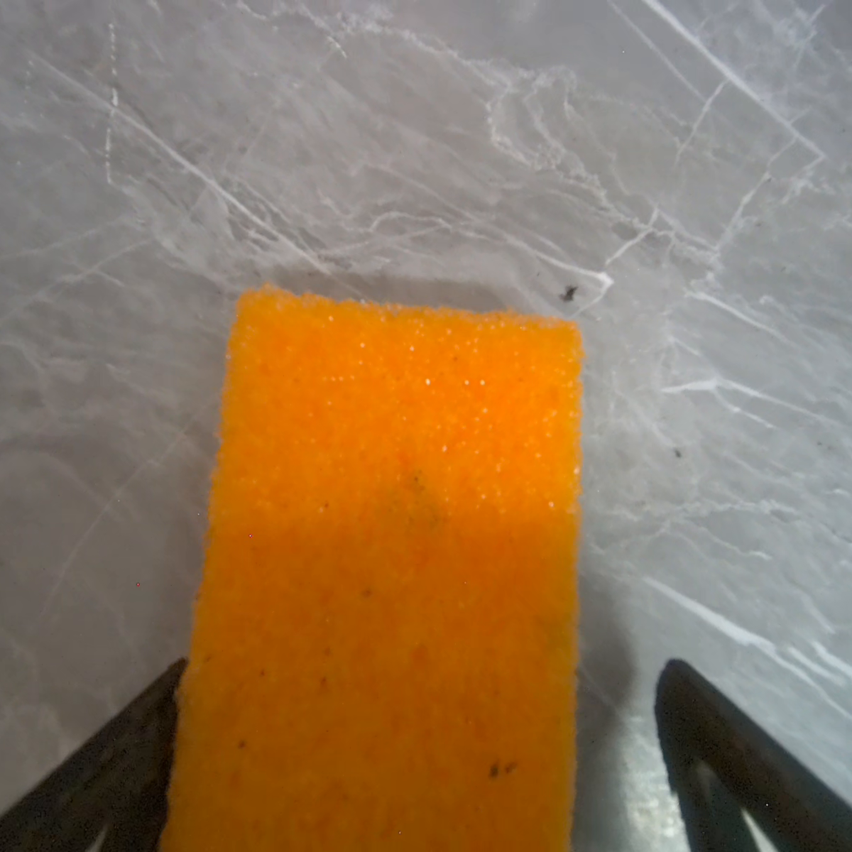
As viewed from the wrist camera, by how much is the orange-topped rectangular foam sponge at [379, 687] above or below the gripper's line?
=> 1.2 centimeters up
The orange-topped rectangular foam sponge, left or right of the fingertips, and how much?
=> 0.8 centimeters to the left
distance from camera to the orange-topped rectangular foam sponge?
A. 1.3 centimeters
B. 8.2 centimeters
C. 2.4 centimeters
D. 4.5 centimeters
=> B
